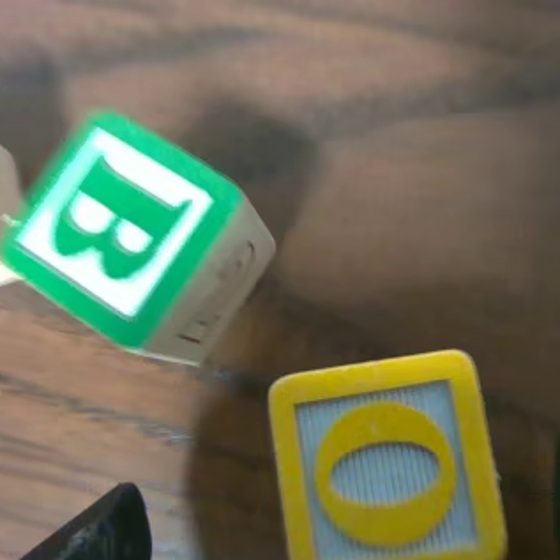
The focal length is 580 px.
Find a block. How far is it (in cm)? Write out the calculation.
Location: (378, 423)
Edge pixels: (279, 488), (492, 458)
Span in the image = √((492 - 279)² + (488 - 458)²) = 215 px
Physical span ≈ 3.0 cm
Distance from the camera = focal length · physical span / span in the image = 580 · 3.0 / 215 = 8.1 cm
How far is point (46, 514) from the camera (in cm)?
11.2
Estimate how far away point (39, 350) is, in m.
0.12
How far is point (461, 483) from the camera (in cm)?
7.8
